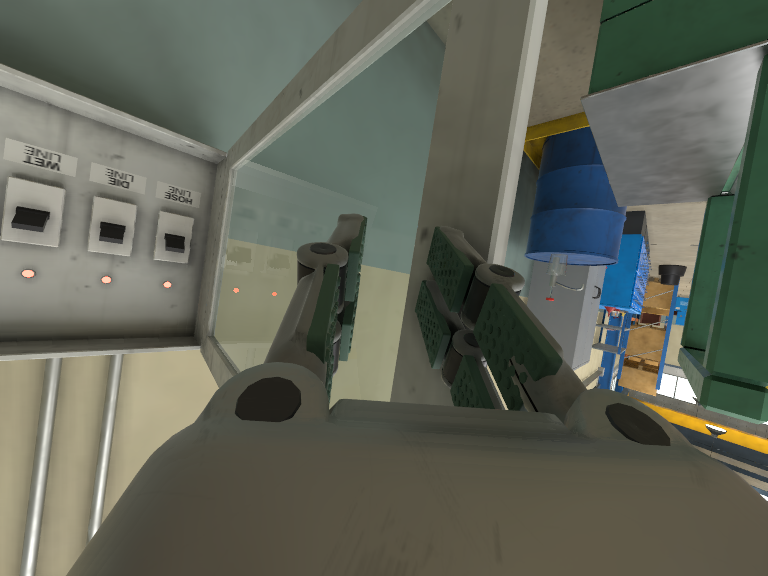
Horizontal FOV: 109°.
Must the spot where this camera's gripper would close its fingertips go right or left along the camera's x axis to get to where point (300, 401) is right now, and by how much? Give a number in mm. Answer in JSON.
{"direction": "left", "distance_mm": 17}

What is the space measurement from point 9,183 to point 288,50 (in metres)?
0.796

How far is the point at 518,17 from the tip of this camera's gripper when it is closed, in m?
0.147

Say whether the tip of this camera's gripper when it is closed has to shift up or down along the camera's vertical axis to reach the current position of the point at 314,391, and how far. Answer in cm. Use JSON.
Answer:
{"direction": "down", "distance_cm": 1.7}

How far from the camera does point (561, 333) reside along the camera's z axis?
249.3cm

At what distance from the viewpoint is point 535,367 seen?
0.060m

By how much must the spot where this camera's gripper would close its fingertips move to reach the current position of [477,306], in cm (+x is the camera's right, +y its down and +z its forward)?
(2.6, 0.8, -3.6)

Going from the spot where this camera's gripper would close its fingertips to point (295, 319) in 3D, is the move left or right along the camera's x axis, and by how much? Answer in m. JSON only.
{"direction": "left", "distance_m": 0.025}

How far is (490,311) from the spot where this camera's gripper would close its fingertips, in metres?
0.053

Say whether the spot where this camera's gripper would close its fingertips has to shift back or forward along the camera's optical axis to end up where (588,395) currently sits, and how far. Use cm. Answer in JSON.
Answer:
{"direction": "back", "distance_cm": 8.1}

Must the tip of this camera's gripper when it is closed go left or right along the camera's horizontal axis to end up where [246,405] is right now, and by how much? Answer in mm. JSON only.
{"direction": "left", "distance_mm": 23}

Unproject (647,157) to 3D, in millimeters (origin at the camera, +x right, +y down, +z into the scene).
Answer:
(775, -384, 808)

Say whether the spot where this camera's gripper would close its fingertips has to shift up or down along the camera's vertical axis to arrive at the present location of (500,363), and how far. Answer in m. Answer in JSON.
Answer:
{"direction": "down", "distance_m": 0.022}

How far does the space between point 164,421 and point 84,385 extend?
0.702 feet

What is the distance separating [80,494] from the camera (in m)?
0.687

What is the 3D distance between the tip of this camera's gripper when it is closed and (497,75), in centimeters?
12.2

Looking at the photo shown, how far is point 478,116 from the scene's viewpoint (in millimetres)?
149

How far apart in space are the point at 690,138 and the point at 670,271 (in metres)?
7.255

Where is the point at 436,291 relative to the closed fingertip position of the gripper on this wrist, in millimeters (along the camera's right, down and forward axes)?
(21, 4, 8)

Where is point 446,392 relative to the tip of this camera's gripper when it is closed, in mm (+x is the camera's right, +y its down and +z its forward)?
(28, 58, 18)
